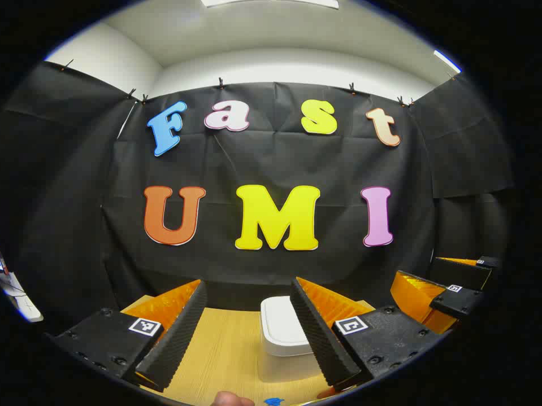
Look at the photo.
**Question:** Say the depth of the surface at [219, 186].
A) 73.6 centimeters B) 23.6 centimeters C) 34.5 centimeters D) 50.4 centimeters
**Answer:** A) 73.6 centimeters

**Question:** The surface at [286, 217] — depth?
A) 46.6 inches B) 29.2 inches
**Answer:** B) 29.2 inches

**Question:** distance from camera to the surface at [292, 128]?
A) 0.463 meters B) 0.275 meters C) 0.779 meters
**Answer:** C) 0.779 meters

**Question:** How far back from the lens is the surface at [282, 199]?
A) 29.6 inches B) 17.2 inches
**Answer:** A) 29.6 inches

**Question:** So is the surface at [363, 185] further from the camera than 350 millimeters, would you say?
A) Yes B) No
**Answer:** A) Yes

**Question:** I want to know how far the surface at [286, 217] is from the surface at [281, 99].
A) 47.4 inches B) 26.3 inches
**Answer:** B) 26.3 inches

